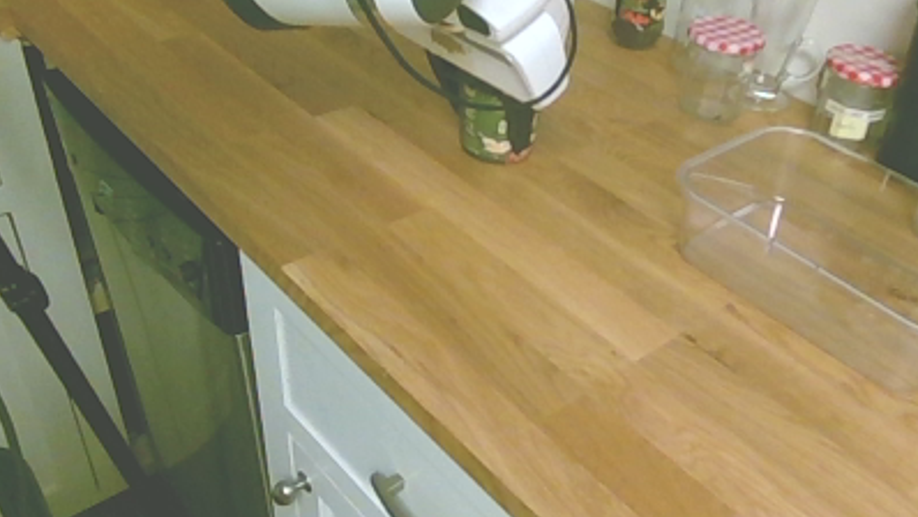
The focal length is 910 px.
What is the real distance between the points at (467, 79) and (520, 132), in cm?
8.2
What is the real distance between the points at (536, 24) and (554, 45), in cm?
2.3
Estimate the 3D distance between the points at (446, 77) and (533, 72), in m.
0.160
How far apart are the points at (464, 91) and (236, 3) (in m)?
0.289
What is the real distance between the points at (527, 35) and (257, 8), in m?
0.202
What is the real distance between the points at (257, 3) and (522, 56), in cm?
20.0
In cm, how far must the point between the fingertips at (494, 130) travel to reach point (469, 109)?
3.4
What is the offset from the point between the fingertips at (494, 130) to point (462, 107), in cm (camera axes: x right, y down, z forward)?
-3.1, -2.2, -0.2
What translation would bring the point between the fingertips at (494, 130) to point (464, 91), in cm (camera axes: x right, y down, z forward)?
-2.8, -3.6, -1.1
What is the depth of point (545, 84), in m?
0.733
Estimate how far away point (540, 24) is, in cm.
71.0
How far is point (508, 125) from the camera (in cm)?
83.1
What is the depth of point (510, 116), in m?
0.814
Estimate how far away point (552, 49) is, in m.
0.721
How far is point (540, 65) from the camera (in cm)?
71.9
